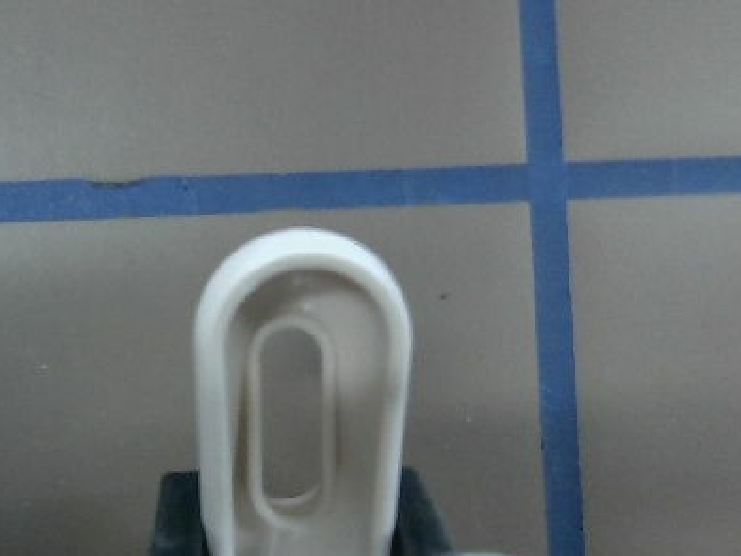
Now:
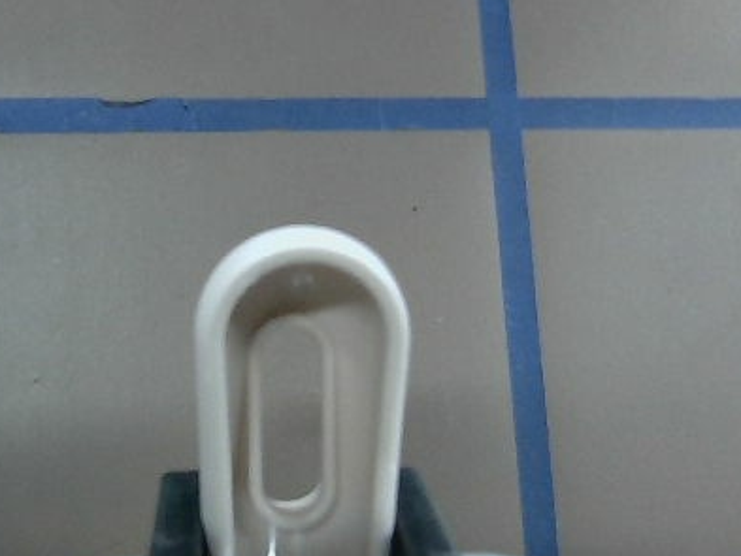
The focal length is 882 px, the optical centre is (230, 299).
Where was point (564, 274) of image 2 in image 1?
[610, 365]
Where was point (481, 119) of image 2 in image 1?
[521, 190]
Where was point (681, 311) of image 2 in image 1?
[738, 403]
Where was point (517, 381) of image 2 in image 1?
[554, 486]
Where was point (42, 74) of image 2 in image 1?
[22, 153]
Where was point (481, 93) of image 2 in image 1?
[522, 158]
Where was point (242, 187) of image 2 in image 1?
hidden
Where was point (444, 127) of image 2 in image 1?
[479, 200]
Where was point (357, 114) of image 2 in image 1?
[380, 188]
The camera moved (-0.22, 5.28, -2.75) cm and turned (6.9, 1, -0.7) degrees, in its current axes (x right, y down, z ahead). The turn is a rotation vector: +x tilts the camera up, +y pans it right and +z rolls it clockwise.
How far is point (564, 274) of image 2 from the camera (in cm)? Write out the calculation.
Match in image 1: (610, 365)
Lens distortion: small
With the camera's turn undone = (610, 365) rotated by (-6.9, -1, 0.7) degrees = (597, 477)
Parallax in y = 477 - 274 = 203 px
Pixels from centre = 477 - 299 = 178 px
Depth = (focal length × move down - pixels from centre × move ahead) / parallax = (882 × 5.28 - 178 × (-2.75)) / 203 = (4656.96 - (-489.5)) / 203 = 5146.46 / 203 = 25.4 cm
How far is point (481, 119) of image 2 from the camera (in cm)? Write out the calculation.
Match in image 1: (521, 190)
Lens distortion: small
With the camera's turn undone = (521, 190) rotated by (-6.9, -1, 0.7) degrees = (503, 300)
Parallax in y = 300 - 119 = 181 px
Pixels from centre = 300 - 299 = 1 px
Depth = (focal length × move down - pixels from centre × move ahead) / parallax = (882 × 5.28 - 1 × (-2.75)) / 181 = (4656.96 - (-2.75)) / 181 = 4659.71 / 181 = 25.7 cm
